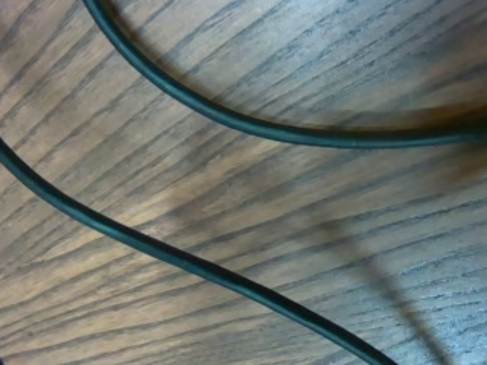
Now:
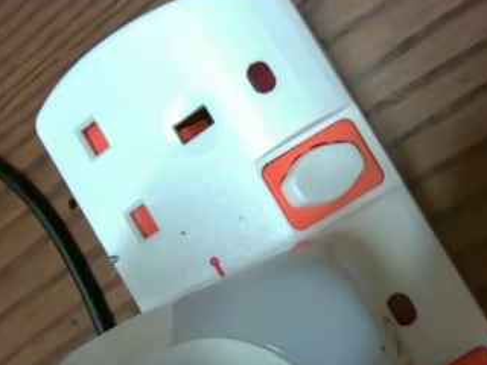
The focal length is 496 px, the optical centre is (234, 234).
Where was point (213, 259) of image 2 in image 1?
out of view
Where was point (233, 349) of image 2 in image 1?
out of view
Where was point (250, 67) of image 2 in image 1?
out of view
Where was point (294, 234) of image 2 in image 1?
out of view
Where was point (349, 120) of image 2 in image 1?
out of view
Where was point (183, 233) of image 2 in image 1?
out of view
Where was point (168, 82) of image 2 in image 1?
out of view
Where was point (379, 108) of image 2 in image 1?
out of view
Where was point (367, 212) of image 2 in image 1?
out of view
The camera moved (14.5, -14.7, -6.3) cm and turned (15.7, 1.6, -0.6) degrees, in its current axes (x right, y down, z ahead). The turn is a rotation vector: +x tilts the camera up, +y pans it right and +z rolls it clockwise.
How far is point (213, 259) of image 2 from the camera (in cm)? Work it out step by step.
Match in image 1: out of view, so can't triangulate
Estimated depth: about 10.8 cm
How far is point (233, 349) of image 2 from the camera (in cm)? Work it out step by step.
Match in image 1: out of view, so can't triangulate
Estimated depth: about 7.3 cm
